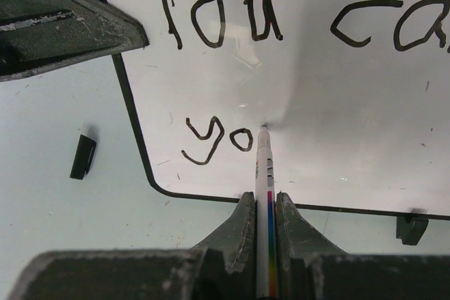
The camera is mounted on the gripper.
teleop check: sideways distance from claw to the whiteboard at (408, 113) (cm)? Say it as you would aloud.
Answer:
Right nine centimetres
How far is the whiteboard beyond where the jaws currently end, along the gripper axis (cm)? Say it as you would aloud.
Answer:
Six centimetres
